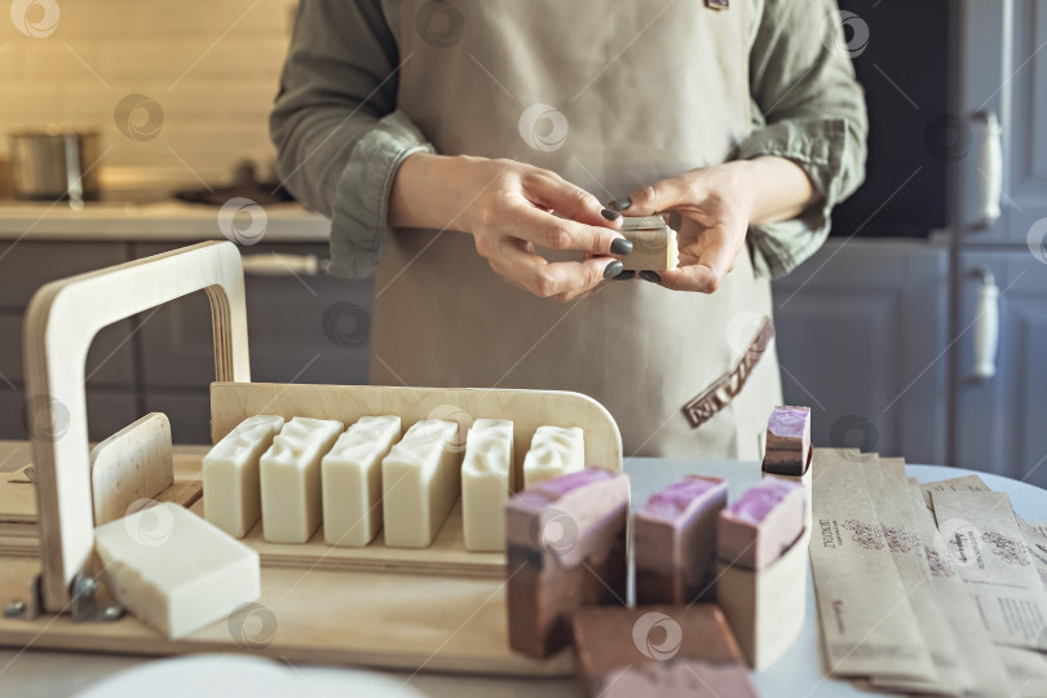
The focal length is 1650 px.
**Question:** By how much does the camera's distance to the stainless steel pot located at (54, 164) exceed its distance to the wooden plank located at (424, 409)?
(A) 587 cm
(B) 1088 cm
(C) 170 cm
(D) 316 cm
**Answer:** (C)

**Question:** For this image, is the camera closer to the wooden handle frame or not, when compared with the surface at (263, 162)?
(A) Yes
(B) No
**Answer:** (A)

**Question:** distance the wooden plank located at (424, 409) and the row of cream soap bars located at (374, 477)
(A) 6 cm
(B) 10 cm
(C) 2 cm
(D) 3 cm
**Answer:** (B)

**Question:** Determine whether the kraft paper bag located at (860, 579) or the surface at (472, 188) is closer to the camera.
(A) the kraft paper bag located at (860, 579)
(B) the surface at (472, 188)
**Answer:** (A)

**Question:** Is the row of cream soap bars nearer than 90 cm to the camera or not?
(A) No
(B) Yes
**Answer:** (A)

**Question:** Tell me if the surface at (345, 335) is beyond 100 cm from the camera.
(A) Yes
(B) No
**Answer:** (A)

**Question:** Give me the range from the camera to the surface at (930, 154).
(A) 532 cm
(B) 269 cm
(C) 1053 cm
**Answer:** (B)

